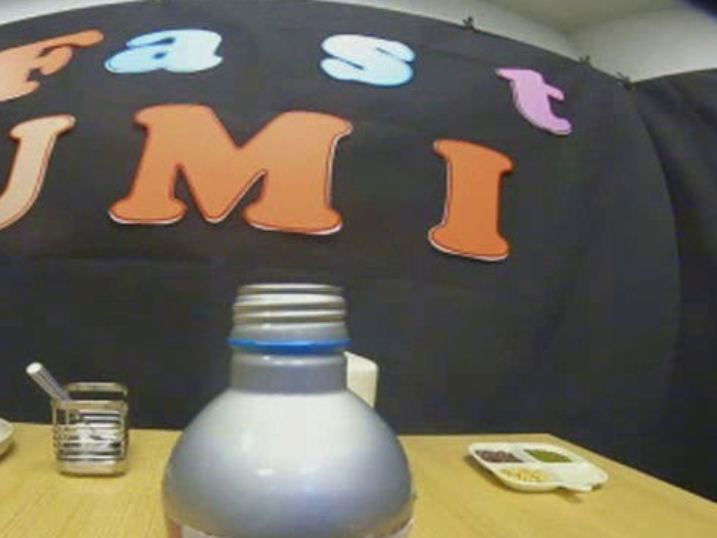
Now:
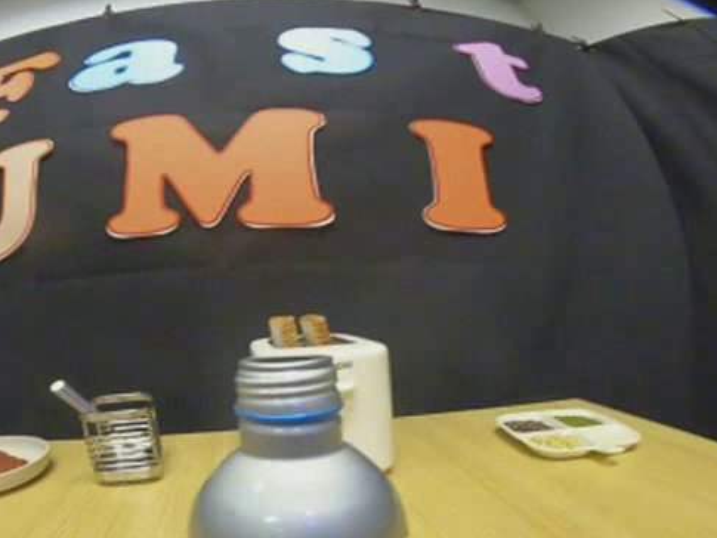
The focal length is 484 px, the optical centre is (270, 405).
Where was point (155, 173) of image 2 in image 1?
[171, 162]
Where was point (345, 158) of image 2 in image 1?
[363, 169]
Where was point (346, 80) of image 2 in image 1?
[381, 91]
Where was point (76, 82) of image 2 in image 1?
[112, 62]
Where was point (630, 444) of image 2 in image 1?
[597, 483]
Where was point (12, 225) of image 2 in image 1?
[15, 197]
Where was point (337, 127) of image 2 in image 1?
[361, 137]
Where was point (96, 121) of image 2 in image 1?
[123, 104]
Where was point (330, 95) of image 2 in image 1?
[362, 104]
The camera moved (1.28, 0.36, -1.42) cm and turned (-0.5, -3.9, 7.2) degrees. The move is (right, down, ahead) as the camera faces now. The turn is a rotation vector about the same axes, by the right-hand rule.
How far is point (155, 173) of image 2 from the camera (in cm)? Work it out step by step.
Match in image 1: (171, 162)
Lens distortion: too large to triangulate
Estimated depth ≈ 71.8 cm
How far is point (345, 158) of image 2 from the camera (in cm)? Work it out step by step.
Match in image 1: (363, 169)
Lens distortion: too large to triangulate
Estimated depth ≈ 72.0 cm
